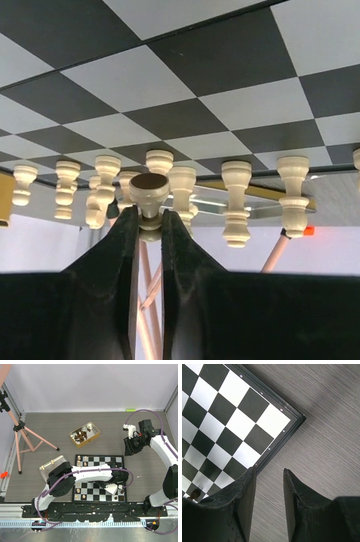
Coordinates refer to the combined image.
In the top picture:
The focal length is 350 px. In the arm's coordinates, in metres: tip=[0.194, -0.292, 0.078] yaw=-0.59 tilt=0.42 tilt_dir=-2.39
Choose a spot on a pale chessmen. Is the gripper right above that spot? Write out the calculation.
Pale chessmen: at (293, 189)
Spot straight below the gripper: (156, 126)
Offset right in the picture ≈ 0.076 m
Offset up in the picture ≈ -0.033 m
Picture right, in the arm's axes = (cos(yaw), sin(yaw)) = (cos(-0.59), sin(-0.59)) = (0.831, -0.556)
Picture up, in the arm's axes = (-sin(yaw), cos(yaw)) = (0.556, 0.831)
Move = offset right × picture right + offset up × picture up = 0.076 × (0.831, -0.556) + (-0.033) × (0.556, 0.831) = (0.045, -0.070) m
New position = tip + move = (0.194, -0.292) + (0.045, -0.070) = (0.239, -0.362) m
Length of the move = √(0.045² + (-0.070)²) = 0.083 m
Lined up (within 0.02 m)? 0.083 ≥ 0.02, so no
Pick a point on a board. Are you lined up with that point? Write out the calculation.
Board: at (159, 85)
Spot straight below the gripper: (156, 126)
Offset right in the picture ≈ 0.000 m
Offset up in the picture ≈ 0.037 m
Picture right, in the arm's axes = (cos(yaw), sin(yaw)) = (cos(-0.59), sin(-0.59)) = (0.831, -0.556)
Picture up, in the arm's axes = (-sin(yaw), cos(yaw)) = (0.556, 0.831)
Move = offset right × picture right + offset up × picture up = 0.000 × (0.831, -0.556) + 0.037 × (0.556, 0.831) = (0.021, 0.031) m
New position = tip + move = (0.194, -0.292) + (0.021, 0.031) = (0.215, -0.261) m
Length of the move = √(0.021² + 0.031²) = 0.037 m
Lined up (within 0.02 m)? 0.037 ≥ 0.02, so no
